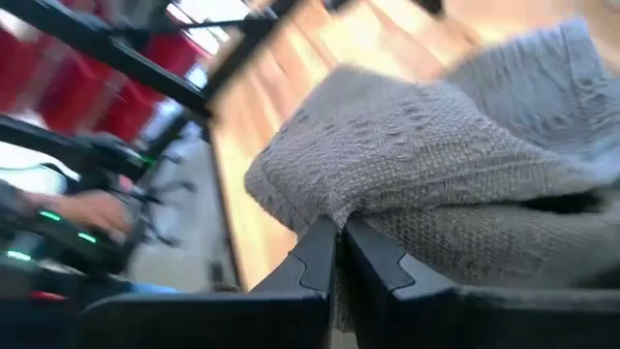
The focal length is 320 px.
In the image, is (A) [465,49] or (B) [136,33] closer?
(A) [465,49]

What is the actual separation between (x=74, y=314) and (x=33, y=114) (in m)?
2.25

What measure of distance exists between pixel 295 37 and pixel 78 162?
509 millimetres

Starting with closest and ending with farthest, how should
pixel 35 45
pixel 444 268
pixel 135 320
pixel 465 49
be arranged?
pixel 135 320 < pixel 444 268 < pixel 465 49 < pixel 35 45

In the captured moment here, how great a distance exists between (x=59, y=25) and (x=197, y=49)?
1.90m

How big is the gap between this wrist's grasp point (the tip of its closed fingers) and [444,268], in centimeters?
3.9

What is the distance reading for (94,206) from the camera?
1.713 feet

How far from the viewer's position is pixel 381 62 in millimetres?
402

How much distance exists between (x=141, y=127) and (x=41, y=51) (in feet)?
2.43

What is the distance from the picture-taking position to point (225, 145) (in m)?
0.58

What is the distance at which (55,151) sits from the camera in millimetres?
617

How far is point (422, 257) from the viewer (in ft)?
0.36

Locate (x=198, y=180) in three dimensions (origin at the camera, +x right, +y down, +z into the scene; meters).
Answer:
(-0.214, 0.011, 0.598)

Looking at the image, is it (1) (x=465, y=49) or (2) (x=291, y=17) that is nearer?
(1) (x=465, y=49)

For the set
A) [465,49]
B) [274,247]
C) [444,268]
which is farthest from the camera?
[274,247]

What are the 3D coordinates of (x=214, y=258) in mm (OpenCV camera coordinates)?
(-142, 124, 465)

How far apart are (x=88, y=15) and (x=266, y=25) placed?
287mm

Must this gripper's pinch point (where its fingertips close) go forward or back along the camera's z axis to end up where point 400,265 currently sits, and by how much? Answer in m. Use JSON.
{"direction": "back", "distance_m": 0.041}

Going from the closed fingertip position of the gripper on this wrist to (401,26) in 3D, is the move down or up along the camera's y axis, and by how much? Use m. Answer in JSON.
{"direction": "up", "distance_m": 0.208}

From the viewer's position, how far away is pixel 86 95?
2108 millimetres

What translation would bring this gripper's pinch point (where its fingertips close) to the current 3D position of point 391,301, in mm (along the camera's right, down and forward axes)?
(5, 5, -50)

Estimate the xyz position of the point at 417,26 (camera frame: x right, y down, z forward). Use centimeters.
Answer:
(13.1, -18.2, 38.4)

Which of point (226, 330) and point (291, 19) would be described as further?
point (291, 19)

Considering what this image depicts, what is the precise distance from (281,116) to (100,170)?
45.0 centimetres

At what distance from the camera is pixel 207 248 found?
0.50 metres

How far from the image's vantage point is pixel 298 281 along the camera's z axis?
0.06m

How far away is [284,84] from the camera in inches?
20.63
